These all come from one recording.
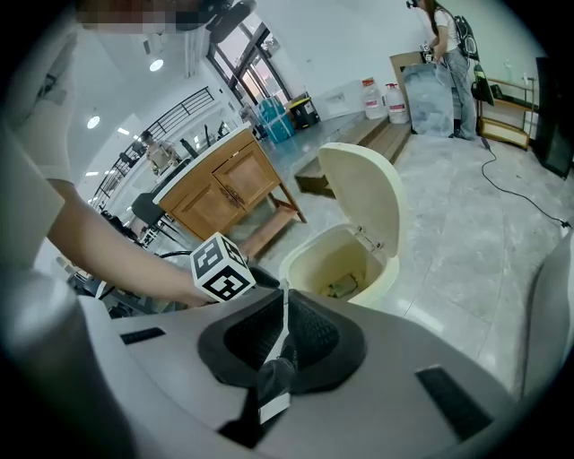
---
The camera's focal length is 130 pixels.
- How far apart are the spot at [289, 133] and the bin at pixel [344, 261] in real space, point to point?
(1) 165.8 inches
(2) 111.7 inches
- (2) 111.7 inches
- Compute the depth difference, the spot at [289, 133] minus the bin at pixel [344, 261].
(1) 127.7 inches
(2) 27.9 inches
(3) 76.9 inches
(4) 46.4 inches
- (3) 76.9 inches
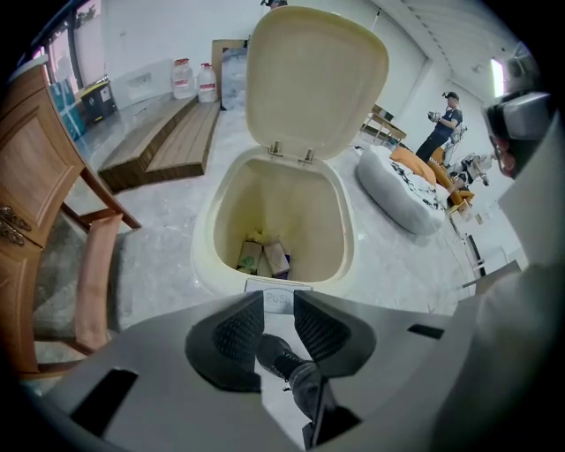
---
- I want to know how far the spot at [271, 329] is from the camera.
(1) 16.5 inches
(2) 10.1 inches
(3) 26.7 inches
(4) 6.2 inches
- (1) 16.5 inches
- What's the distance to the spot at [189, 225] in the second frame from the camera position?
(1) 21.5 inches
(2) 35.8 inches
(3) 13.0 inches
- (1) 21.5 inches
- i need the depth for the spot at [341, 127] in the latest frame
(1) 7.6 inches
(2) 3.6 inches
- (1) 7.6 inches
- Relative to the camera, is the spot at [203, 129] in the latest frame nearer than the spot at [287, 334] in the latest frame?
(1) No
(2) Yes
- (1) No
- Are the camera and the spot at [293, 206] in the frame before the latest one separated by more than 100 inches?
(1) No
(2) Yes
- (1) No
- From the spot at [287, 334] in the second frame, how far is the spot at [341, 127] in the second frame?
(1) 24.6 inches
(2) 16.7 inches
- (1) 24.6 inches
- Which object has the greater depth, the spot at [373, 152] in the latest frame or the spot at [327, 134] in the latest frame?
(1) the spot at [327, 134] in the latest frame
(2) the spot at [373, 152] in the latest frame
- (2) the spot at [373, 152] in the latest frame
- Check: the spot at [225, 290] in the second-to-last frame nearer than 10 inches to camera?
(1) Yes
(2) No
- (1) Yes
